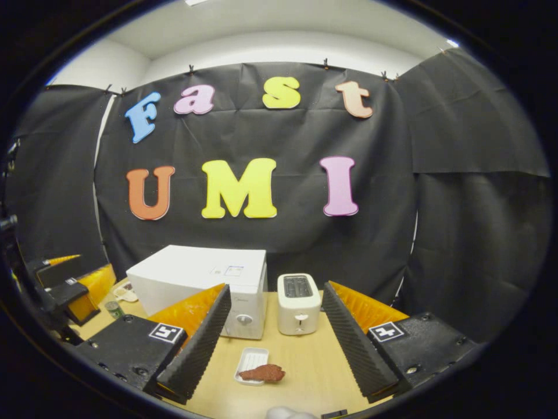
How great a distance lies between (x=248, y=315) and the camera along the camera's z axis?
15.65 inches

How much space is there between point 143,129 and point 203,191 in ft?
1.920

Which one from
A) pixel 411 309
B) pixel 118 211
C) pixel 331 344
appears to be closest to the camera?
pixel 331 344

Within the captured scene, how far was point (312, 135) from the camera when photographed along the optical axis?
2.702 ft

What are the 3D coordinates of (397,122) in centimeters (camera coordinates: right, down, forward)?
(67.3, -55.9, 77.8)

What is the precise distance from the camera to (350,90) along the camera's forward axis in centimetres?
79.8

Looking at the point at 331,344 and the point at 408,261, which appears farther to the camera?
the point at 408,261

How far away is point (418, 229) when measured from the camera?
77.1 cm

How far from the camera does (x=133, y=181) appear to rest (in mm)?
782

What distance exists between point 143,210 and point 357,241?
1.124m

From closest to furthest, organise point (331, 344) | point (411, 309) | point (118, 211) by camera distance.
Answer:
point (331, 344) → point (411, 309) → point (118, 211)

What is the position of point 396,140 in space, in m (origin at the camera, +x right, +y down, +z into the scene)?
(0.637, -0.425, 0.792)

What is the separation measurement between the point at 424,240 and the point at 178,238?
1251 millimetres

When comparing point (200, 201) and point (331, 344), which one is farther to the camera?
point (200, 201)

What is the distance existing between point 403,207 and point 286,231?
2.072ft

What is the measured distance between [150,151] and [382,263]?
1419 millimetres

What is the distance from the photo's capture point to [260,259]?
0.569m

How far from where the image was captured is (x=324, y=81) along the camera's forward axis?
805mm

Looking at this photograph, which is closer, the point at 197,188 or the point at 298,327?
the point at 298,327

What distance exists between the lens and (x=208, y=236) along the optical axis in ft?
2.776

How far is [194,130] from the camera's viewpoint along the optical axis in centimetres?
80.6

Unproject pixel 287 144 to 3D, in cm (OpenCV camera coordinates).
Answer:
(4.3, -35.3, 83.2)

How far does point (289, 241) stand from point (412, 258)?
2.317ft
